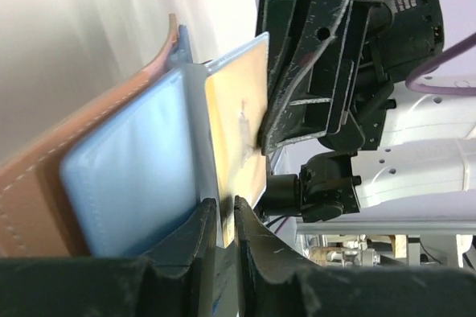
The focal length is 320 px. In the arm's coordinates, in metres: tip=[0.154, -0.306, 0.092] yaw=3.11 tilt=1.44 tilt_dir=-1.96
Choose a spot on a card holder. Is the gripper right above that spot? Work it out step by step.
Card holder: pixel (21, 207)
Spot straight below the gripper: (90, 213)
Gap right in the picture ≈ -0.092 m
Gap up in the picture ≈ -0.017 m
Picture right, in the arm's axes = (cos(yaw), sin(yaw)) = (cos(3.11), sin(3.11)) = (-1.000, 0.032)
Picture up, in the arm's axes = (-sin(yaw), cos(yaw)) = (-0.032, -1.000)
Move = gap right × picture right + gap up × picture up = -0.092 × (-1.000, 0.032) + (-0.017) × (-0.032, -1.000) = (0.093, 0.014) m
Goal = tip + move = (0.154, -0.306) + (0.093, 0.014) = (0.247, -0.292) m
Length of the move = √(0.093² + 0.014²) = 0.094 m
Lined up (within 0.02 m)? 0.094 ≥ 0.02, so no
